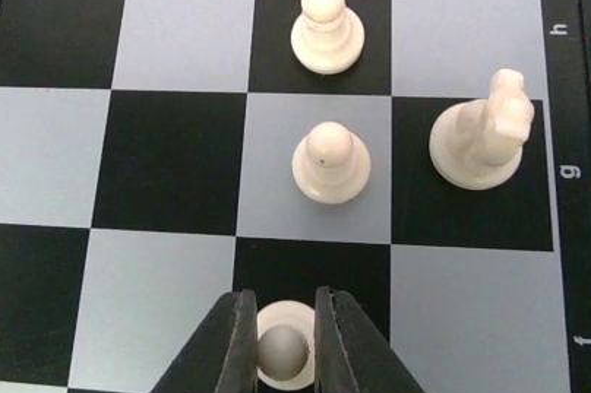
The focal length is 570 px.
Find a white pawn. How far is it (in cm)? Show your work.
Position in the image: (328, 34)
Endpoints: (293, 27), (363, 27)
Apparent span = 363 − 293 = 70 px
True span ≈ 1.5 cm
Distance from the camera = focal length × true span / apparent span = 570 × 1.5 / 70 = 12.2 cm
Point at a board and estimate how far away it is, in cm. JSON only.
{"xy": [62, 114], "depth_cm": 13.1}
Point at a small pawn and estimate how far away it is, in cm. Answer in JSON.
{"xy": [331, 164], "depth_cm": 10.1}
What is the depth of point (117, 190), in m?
0.124
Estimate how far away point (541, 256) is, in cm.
11.2
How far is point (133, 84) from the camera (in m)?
0.131
